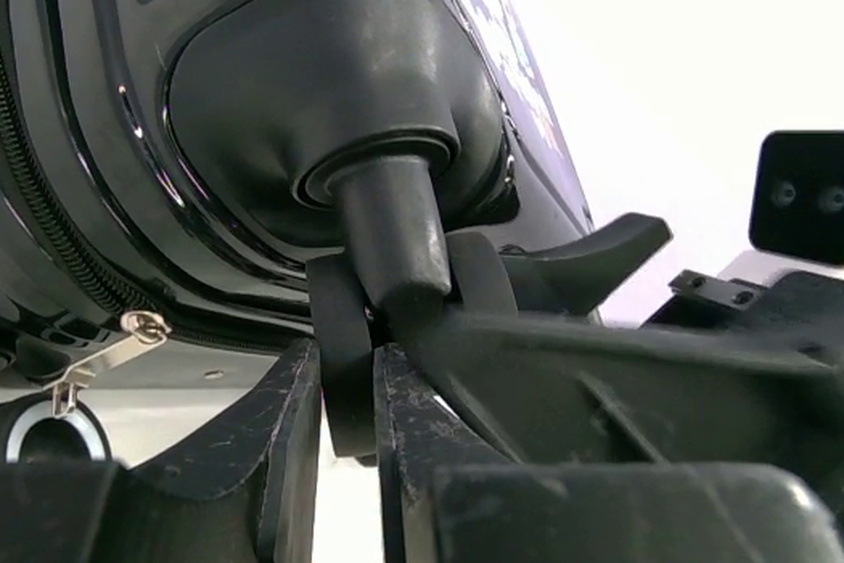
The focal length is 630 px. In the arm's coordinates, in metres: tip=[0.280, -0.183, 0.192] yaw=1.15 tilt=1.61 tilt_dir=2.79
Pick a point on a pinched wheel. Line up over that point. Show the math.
Pinched wheel: pixel (344, 369)
Spot straight below the gripper: (349, 349)
Gap right in the image ≈ -0.012 m
Gap up in the image ≈ -0.016 m
Image right, in the arm's axes = (cos(yaw), sin(yaw)) = (cos(1.15), sin(1.15)) = (0.408, 0.913)
Image up, in the arm's axes = (-sin(yaw), cos(yaw)) = (-0.913, 0.408)
Move = gap right * image right + gap up * image up = -0.012 * (0.408, 0.913) + (-0.016) * (-0.913, 0.408) = (0.010, -0.017) m
Target = tip + move = (0.280, -0.183) + (0.010, -0.017) = (0.290, -0.200) m
Distance to move = sqrt(0.010^2 + (-0.017)^2) = 0.01972 m
Lined up before the move (within 0.02 m)? 0.01972 < 0.02, so yes
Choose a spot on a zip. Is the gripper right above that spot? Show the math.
Zip: pixel (16, 160)
Spot straight below the gripper: (349, 349)
Gap right in the image ≈ -0.072 m
Gap up in the image ≈ 0.023 m
Image right, in the arm's axes = (cos(yaw), sin(yaw)) = (cos(1.15), sin(1.15)) = (0.408, 0.913)
Image up, in the arm's axes = (-sin(yaw), cos(yaw)) = (-0.913, 0.408)
Move = gap right * image right + gap up * image up = -0.072 * (0.408, 0.913) + 0.023 * (-0.913, 0.408) = (-0.050, -0.056) m
Target = tip + move = (0.280, -0.183) + (-0.050, -0.056) = (0.230, -0.239) m
Distance to move = sqrt((-0.050)^2 + (-0.056)^2) = 0.075 m
Lined up (within 0.02 m)? 0.075 >= 0.02, so no
